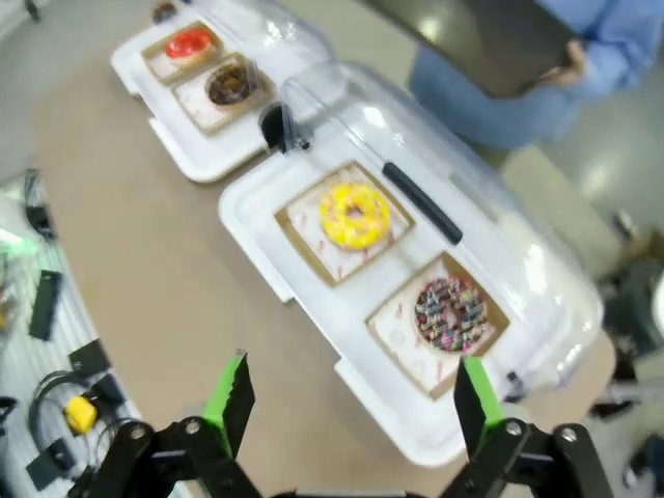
The true width of the yellow donut @ [354, 208] is 8.8 cm.
Of the yellow donut @ [354, 208] and the white tray @ [420, 424], the one nearer the lens is the white tray.
A string stretched from the yellow donut @ [354, 208] to the sprinkled chocolate donut @ [448, 296] would measure 16.7 cm.
